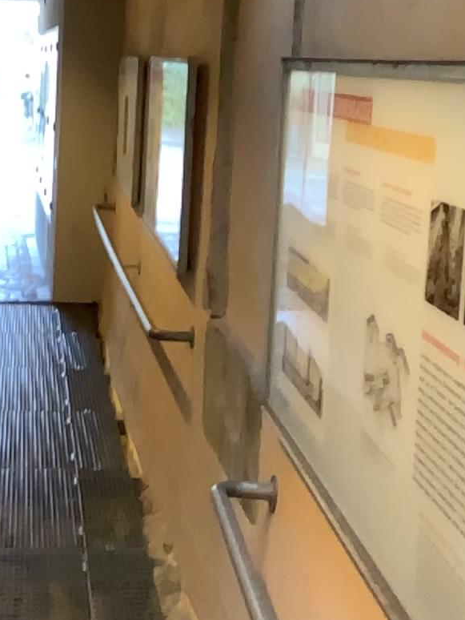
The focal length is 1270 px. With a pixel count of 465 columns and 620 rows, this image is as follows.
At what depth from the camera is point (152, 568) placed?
492 cm

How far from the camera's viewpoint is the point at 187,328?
4.97m

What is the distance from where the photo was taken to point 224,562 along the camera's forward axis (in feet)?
13.7

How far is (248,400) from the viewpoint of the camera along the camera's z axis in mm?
4043

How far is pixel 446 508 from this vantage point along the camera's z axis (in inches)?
73.8

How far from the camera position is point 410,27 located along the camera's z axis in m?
2.27

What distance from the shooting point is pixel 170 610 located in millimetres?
4610

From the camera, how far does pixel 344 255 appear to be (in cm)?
249
